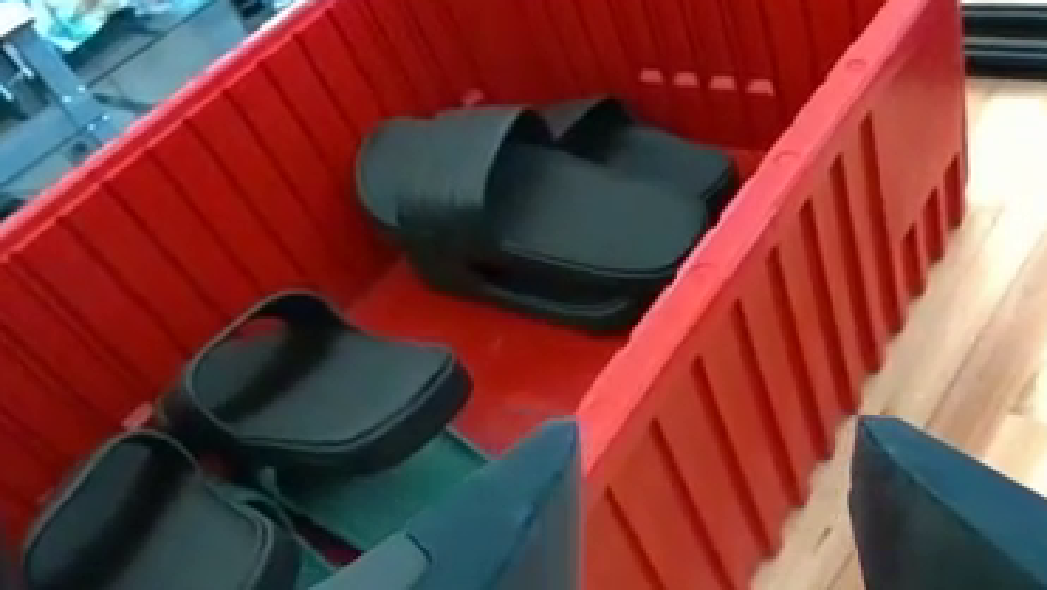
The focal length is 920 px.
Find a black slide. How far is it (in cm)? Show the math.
Position in the image: (529, 230)
Opposite edges: (476, 296), (556, 147)
Size in pixels = √((556 − 476)² + (296 − 147)²) = 169 px
True size ≈ 11.9 cm
Depth = focal length × true size / size in pixels = 920 × 11.9 / 169 = 64.8 cm
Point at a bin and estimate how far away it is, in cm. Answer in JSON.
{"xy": [740, 4], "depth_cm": 60.1}
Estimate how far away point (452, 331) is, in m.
0.661
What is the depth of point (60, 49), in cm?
493.4
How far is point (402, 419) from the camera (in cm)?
43.7
